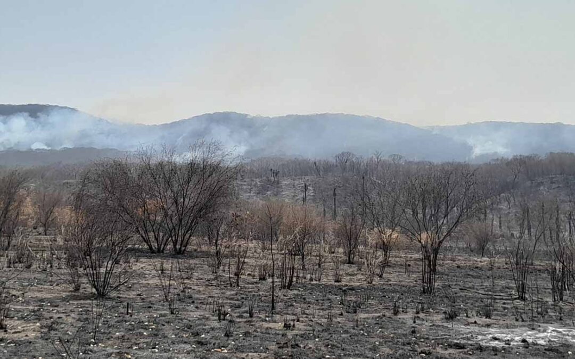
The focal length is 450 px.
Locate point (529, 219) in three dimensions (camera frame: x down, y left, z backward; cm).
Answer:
(406, -2428, -4525)

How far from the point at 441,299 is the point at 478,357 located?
5.44 metres

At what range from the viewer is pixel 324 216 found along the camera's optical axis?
3372 centimetres

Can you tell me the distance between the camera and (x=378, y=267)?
17.9 metres

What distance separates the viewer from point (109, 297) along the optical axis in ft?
30.3

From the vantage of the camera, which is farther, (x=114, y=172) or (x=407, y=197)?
(x=114, y=172)

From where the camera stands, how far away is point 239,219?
24922 millimetres

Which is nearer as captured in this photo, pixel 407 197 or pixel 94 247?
pixel 94 247

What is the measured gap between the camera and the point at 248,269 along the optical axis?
1559 cm

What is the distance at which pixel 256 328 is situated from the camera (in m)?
7.27

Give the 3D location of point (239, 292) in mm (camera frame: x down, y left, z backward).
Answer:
(2695, 1132, -10719)

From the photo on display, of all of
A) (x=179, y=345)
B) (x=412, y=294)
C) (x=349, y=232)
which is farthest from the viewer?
(x=349, y=232)

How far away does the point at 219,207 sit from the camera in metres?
22.7

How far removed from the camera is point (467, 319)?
876 centimetres

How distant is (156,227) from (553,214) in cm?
4566

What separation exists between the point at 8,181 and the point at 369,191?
81.0 feet

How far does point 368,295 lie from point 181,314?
5.15m

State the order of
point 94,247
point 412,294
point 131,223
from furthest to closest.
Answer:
point 131,223
point 412,294
point 94,247

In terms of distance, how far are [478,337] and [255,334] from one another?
3593mm

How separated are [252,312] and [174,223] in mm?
13918

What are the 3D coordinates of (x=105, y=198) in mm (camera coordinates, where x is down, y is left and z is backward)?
(854, 8358, -20672)

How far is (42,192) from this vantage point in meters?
34.4

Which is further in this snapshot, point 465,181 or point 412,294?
point 465,181
